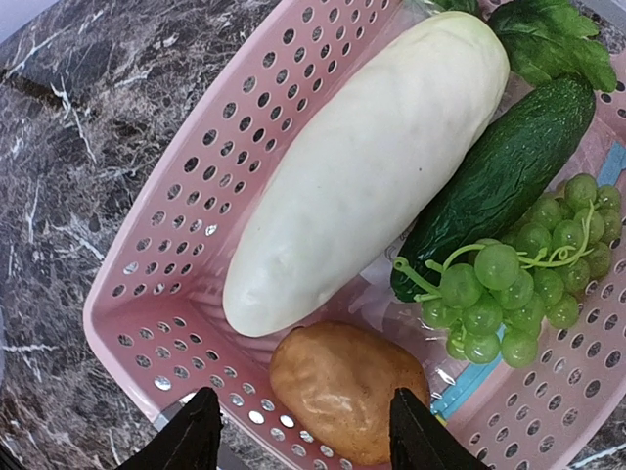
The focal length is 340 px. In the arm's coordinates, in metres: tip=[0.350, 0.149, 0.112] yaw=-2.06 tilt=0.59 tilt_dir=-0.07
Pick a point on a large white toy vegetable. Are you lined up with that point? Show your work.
Large white toy vegetable: pixel (379, 151)
Spot straight below the gripper: (334, 363)
Error right in the picture ≈ 0.021 m
Error up in the picture ≈ 0.088 m
Picture right, in the arm's axes = (cos(yaw), sin(yaw)) = (cos(-2.06), sin(-2.06)) = (-0.470, -0.883)
Picture up, in the arm's axes = (-sin(yaw), cos(yaw)) = (0.883, -0.470)
Move = error right · picture right + error up · picture up = 0.021 · (-0.470, -0.883) + 0.088 · (0.883, -0.470) = (0.068, -0.060) m
Target = tip + move = (0.350, 0.149) + (0.068, -0.060) = (0.418, 0.089) m
Distance to move = √(0.068² + (-0.060)²) = 0.091 m
Lined up (within 0.02 m)? 0.091 ≥ 0.02, so no
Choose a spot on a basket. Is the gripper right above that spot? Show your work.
Basket: pixel (159, 333)
Spot straight below the gripper: (334, 363)
Error right in the picture ≈ -0.098 m
Error up in the picture ≈ 0.005 m
Picture right, in the arm's axes = (cos(yaw), sin(yaw)) = (cos(-2.06), sin(-2.06)) = (-0.470, -0.883)
Picture up, in the arm's axes = (-sin(yaw), cos(yaw)) = (0.883, -0.470)
Move = error right · picture right + error up · picture up = -0.098 · (-0.470, -0.883) + 0.005 · (0.883, -0.470) = (0.050, 0.084) m
Target = tip + move = (0.350, 0.149) + (0.050, 0.084) = (0.400, 0.233) m
Distance to move = √(0.050² + 0.084²) = 0.098 m
Lined up (within 0.02 m)? 0.098 ≥ 0.02, so no
